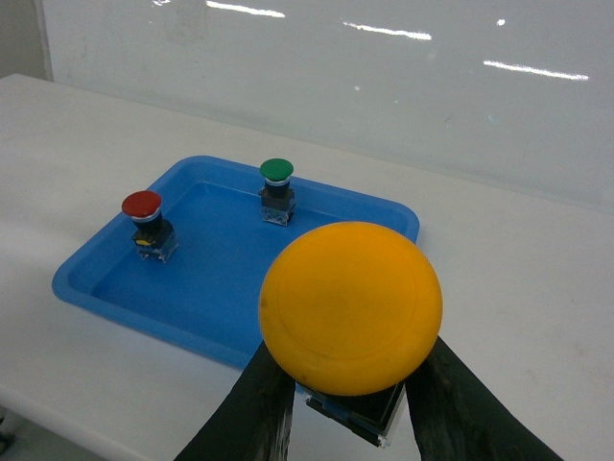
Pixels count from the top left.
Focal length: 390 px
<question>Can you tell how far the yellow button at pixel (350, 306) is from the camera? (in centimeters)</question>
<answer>approximately 7.0 centimeters</answer>
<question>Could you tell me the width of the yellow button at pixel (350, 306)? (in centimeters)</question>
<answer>approximately 3.5 centimeters</answer>
